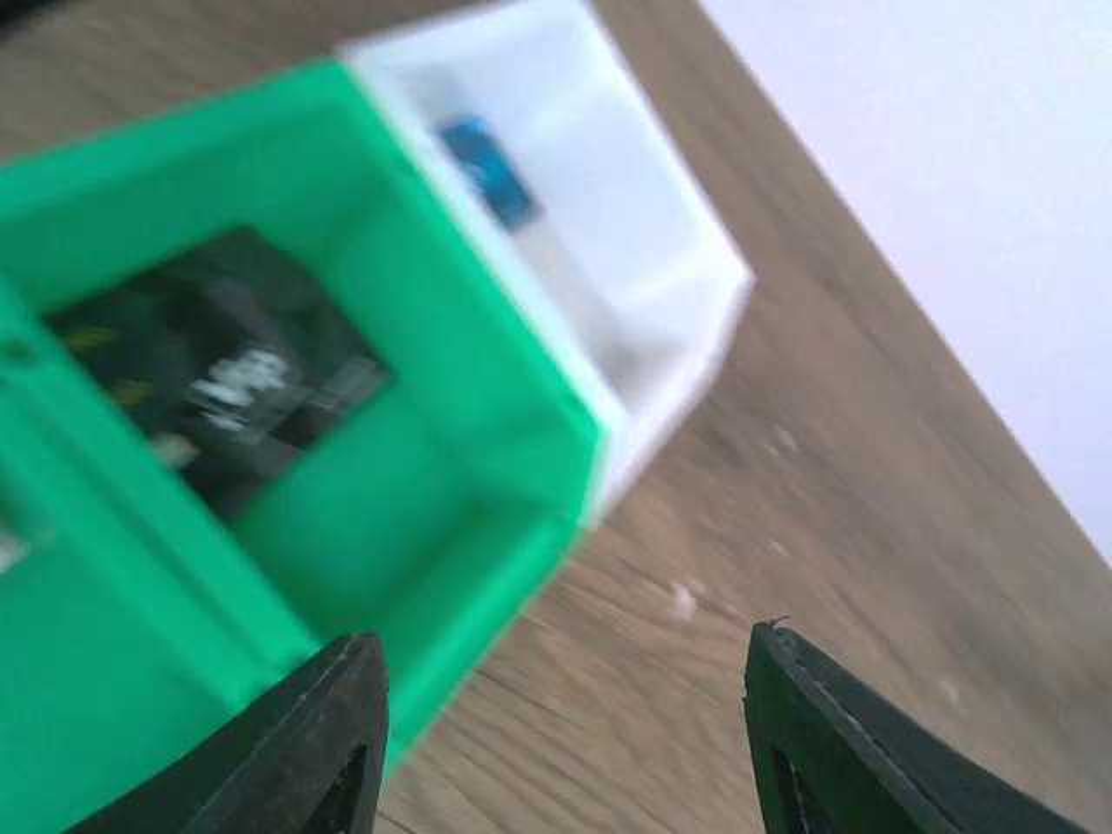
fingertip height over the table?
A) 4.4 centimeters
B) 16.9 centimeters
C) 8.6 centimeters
B) 16.9 centimeters
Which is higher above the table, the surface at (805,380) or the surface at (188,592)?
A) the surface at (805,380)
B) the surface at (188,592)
B) the surface at (188,592)
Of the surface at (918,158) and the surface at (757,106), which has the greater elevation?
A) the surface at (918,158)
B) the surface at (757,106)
A) the surface at (918,158)
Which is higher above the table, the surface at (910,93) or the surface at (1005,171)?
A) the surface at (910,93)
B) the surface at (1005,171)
B) the surface at (1005,171)
